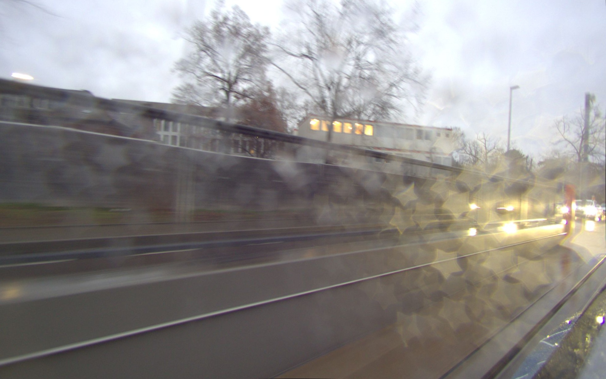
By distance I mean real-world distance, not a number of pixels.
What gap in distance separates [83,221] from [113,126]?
2712cm

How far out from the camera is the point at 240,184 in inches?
471

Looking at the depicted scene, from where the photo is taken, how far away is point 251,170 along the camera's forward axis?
12323 mm

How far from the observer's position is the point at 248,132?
116 feet

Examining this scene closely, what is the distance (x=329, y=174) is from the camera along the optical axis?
1494cm

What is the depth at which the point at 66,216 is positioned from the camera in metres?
7.80

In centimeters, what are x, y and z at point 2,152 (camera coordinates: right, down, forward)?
(-768, -83, 812)

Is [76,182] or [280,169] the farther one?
[280,169]

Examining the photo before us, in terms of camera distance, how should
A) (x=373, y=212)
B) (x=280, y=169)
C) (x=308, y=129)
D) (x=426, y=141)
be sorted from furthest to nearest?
(x=426, y=141) > (x=308, y=129) > (x=373, y=212) > (x=280, y=169)

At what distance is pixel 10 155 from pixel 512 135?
31.2 metres

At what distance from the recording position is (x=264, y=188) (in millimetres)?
12707

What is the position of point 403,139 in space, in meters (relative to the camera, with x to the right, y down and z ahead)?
(11.56, -4.92, 34.63)

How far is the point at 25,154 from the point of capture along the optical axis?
822 centimetres

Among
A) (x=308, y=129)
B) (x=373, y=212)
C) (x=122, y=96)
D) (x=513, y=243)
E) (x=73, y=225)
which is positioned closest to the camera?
(x=122, y=96)

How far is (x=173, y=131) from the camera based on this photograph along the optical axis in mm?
73159

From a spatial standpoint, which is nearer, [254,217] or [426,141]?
[254,217]

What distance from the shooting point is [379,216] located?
14.7m

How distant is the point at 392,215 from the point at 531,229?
8.90m

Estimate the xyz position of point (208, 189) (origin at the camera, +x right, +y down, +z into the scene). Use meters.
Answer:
(-3.21, 0.14, 11.16)

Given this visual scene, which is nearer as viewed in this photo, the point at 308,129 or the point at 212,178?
the point at 212,178

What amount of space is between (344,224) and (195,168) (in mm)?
5489

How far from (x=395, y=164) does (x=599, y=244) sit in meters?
26.0

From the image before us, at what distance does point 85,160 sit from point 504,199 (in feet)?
34.5
